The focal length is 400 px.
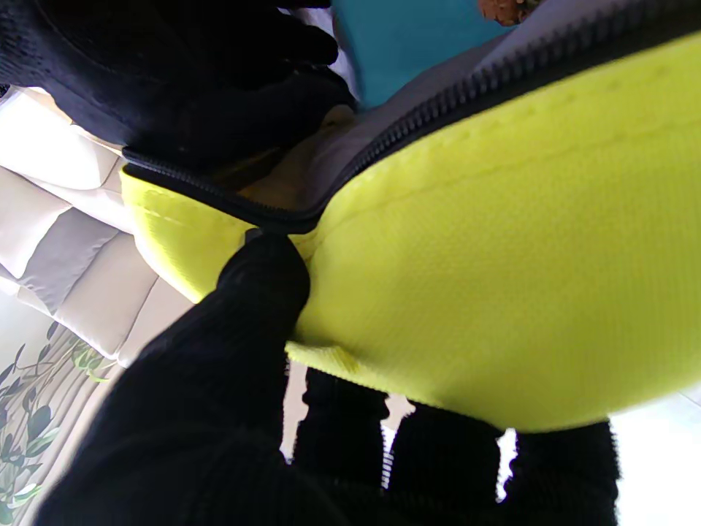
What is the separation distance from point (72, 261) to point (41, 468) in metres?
0.353

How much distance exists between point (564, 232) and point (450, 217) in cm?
2.0

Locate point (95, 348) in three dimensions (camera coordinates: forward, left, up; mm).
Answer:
(635, 413, -139)

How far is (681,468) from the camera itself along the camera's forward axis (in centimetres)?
42.9

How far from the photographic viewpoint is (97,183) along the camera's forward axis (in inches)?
31.25

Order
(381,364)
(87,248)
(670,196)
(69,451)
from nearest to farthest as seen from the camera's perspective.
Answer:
(670,196)
(381,364)
(69,451)
(87,248)

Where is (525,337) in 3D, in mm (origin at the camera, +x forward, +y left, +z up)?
(77, -34, -15)

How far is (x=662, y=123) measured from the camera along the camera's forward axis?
0.062 meters

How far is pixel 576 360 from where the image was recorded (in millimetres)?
76

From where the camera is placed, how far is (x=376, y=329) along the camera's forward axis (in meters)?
0.090

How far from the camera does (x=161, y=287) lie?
2.167ft

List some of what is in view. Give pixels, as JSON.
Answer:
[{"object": "black zipper track", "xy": [496, 73]}]

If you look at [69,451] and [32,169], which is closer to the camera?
[69,451]

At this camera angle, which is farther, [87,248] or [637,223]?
[87,248]

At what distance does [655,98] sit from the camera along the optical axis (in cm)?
6.2

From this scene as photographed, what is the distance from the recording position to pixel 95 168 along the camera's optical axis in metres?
0.814

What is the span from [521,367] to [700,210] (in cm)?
4.0

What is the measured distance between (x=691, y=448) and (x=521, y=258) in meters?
0.540
